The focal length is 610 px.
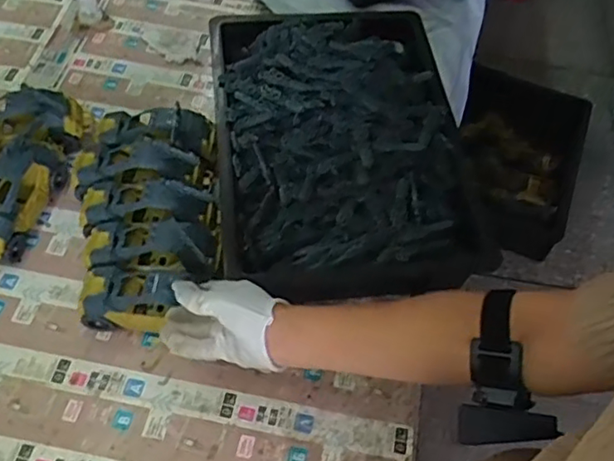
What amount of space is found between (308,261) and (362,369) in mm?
195

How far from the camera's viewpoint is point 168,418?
25.45 inches

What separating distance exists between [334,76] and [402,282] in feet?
0.836

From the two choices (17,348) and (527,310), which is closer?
(527,310)

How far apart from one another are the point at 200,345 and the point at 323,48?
0.385m

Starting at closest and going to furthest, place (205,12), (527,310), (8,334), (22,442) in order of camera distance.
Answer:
(527,310)
(22,442)
(8,334)
(205,12)

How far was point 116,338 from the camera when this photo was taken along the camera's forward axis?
0.695 meters

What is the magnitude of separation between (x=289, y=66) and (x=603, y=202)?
124.5 cm

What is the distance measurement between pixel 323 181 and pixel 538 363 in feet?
1.136

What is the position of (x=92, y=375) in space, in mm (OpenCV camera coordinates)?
(-237, 159, 667)

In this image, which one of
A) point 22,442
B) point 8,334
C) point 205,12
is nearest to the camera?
point 22,442

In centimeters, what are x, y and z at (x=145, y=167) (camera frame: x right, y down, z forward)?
(-19.5, -7.6, 73.3)

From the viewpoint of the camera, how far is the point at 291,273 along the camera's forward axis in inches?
26.18

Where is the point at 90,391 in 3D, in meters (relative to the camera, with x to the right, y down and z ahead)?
(-0.236, 0.175, 0.658)

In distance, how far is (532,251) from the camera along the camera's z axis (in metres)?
1.514

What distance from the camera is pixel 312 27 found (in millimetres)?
786

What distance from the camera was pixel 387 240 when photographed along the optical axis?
0.676 m

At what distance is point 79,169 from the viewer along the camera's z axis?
0.749 m

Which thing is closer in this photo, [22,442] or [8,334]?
[22,442]

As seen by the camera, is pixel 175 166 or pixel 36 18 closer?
pixel 175 166

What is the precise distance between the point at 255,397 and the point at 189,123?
35.2cm

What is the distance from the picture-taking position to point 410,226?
68.4 centimetres

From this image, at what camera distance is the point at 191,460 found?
0.626m
